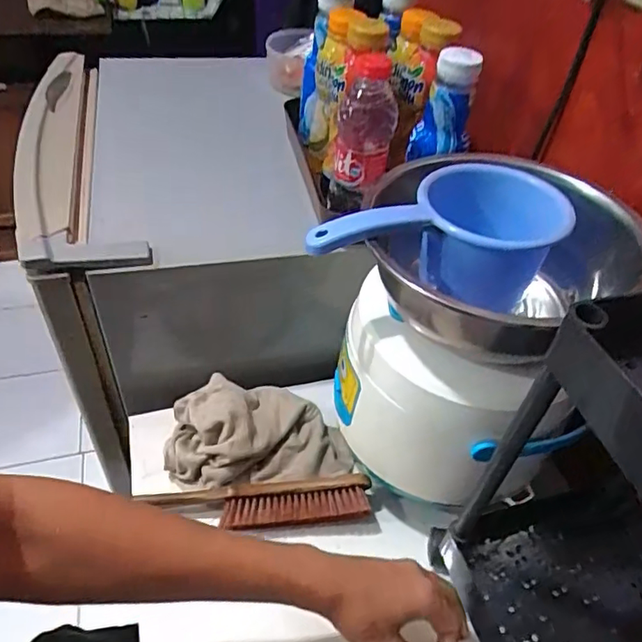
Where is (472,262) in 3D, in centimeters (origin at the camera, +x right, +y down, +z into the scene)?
(12.7, -4.9, 46.3)

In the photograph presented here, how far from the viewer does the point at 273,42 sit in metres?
0.914

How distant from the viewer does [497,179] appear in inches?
18.75

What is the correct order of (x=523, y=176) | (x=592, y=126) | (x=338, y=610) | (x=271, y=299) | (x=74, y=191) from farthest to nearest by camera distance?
(x=74, y=191) > (x=271, y=299) > (x=592, y=126) > (x=523, y=176) > (x=338, y=610)

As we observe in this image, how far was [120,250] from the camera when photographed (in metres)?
0.541

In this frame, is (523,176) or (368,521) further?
(368,521)

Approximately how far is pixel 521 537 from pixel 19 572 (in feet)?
1.419

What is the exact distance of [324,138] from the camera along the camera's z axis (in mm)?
649

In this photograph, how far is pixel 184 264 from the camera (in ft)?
1.841

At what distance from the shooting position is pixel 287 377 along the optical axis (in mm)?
726

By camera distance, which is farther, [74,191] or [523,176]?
[74,191]

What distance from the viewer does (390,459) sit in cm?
62.3

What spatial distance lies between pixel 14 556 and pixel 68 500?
38mm

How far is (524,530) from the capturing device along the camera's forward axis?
540 mm

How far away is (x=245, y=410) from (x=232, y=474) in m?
0.067

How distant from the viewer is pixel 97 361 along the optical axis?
0.625 meters

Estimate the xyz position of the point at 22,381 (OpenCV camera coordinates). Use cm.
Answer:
(-87.4, 17.6, 162.0)

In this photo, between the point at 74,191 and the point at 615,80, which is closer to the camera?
the point at 615,80

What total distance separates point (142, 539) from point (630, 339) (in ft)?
1.061

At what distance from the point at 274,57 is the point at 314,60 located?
215 mm

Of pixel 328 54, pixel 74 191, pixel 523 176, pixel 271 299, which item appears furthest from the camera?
pixel 74 191

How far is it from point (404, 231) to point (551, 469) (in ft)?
0.994

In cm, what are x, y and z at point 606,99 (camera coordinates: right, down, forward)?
(26.5, -20.6, 51.5)
